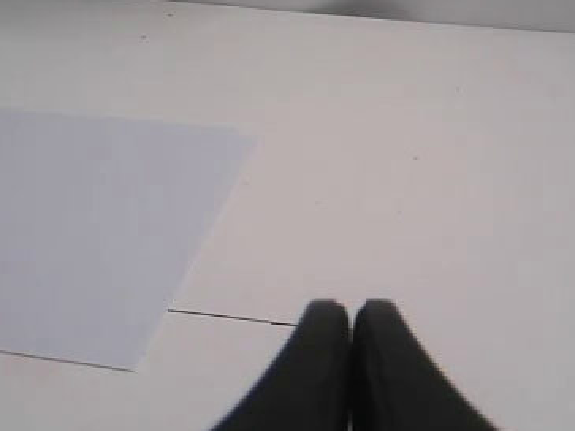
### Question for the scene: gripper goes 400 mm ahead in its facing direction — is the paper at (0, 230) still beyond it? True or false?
False

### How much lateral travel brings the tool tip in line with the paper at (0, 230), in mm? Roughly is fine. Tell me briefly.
181 mm to the left, approximately.

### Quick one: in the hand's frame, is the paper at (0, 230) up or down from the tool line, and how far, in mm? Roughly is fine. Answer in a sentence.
Shift 101 mm down.

